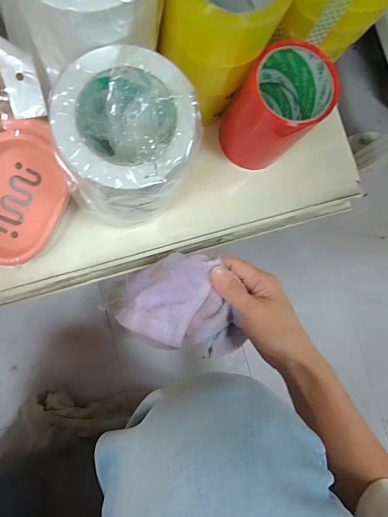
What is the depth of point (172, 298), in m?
0.348
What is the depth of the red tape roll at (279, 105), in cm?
39.6
